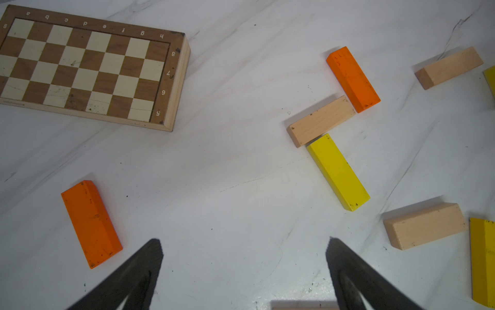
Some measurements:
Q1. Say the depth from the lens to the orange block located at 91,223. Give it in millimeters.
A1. Looks like 195 millimeters.

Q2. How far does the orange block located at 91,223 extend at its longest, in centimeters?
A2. 8.8 centimeters.

